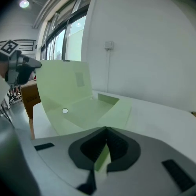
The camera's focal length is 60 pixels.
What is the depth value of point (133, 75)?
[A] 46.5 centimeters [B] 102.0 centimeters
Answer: A
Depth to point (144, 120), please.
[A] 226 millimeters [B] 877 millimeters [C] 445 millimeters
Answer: A
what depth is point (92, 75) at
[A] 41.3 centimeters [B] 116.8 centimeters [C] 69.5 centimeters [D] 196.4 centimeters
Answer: C
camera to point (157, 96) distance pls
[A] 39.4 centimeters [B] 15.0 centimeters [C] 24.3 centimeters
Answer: A
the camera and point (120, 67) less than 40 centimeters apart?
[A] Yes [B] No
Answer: B
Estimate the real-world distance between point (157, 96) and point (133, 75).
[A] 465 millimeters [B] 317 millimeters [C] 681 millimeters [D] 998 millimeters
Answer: B
